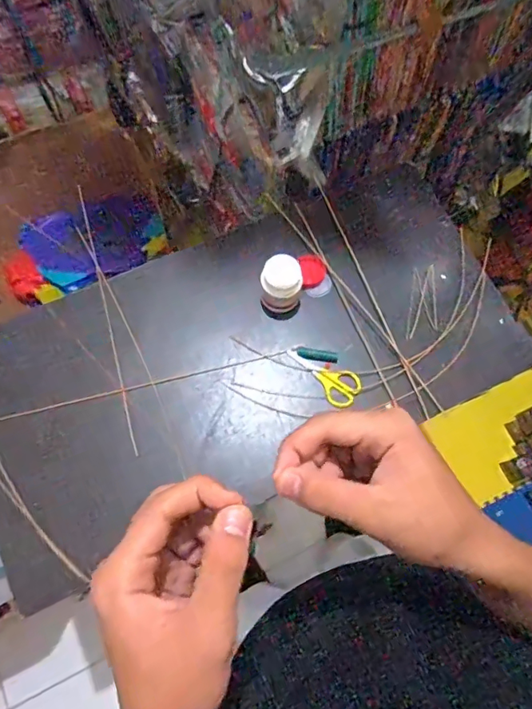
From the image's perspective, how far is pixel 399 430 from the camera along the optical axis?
0.289m

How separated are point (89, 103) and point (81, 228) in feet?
1.372

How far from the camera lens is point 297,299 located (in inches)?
29.22

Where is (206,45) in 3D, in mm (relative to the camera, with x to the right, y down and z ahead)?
(-116, -603, 948)

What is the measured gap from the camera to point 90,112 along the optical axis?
1.500 m

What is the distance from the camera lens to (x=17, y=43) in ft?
4.397

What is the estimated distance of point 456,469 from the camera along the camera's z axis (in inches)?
59.05

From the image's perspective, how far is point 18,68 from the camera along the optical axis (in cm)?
138.0

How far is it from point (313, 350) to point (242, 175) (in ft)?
1.560

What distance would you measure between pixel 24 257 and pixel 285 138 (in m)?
0.925

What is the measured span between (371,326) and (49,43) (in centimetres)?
130.4

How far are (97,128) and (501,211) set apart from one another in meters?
1.249

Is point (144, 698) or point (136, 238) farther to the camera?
point (136, 238)

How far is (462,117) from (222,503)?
1.093 metres

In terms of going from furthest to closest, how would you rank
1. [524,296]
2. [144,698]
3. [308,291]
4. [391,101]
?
1. [524,296]
2. [391,101]
3. [308,291]
4. [144,698]

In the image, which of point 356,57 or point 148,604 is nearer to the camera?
point 148,604

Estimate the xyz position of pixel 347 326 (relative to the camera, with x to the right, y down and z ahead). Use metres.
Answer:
(0.122, -0.041, 0.731)

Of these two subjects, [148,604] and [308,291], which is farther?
[308,291]

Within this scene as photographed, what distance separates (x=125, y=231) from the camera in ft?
4.585

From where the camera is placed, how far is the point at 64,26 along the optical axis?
134.7 cm

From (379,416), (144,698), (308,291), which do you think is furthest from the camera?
(308,291)

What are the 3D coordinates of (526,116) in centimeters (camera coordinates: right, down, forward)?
(56.9, -52.2, 106.6)

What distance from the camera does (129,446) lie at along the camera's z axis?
66.7cm
